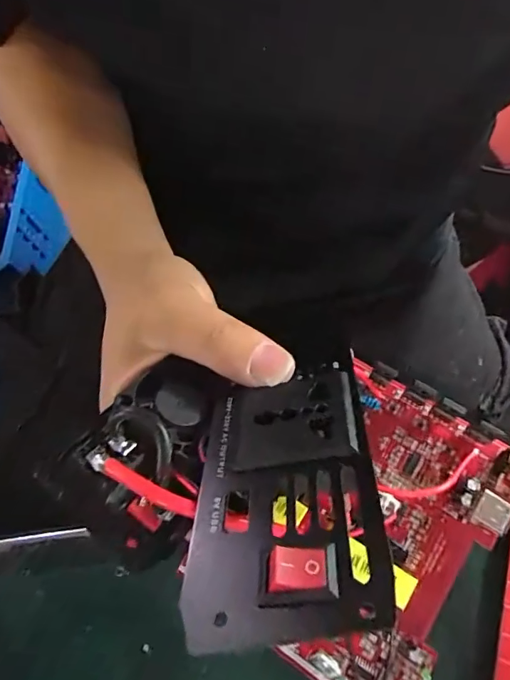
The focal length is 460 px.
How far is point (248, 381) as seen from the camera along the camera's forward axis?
0.593 feet

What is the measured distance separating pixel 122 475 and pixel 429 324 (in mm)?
324

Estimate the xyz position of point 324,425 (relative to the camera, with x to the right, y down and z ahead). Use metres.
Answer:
(0.023, 0.029, 0.155)

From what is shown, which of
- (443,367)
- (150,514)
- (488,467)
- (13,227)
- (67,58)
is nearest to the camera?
(150,514)

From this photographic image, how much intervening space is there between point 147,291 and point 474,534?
0.584 feet

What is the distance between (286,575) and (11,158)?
3.996ft

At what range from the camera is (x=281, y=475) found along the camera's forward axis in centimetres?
14.7

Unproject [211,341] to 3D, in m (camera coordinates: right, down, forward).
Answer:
(-0.017, 0.000, 0.184)

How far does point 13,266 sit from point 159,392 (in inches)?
29.03

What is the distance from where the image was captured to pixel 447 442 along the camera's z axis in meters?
0.212

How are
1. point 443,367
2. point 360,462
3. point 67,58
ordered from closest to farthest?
point 360,462, point 67,58, point 443,367

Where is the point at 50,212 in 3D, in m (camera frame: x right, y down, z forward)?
(-0.400, -0.251, 0.899)

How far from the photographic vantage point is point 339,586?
0.114 metres

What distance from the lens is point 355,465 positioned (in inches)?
5.54

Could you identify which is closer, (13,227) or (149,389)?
(149,389)

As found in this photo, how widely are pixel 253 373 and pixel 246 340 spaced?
0.014 metres

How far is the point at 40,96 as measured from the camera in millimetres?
276

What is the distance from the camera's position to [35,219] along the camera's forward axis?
84.6cm

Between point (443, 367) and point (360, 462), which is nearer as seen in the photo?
point (360, 462)

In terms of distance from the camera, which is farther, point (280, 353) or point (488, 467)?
point (488, 467)

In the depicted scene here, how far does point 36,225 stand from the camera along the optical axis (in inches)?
33.53

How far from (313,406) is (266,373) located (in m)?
0.026

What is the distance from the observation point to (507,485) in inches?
8.03
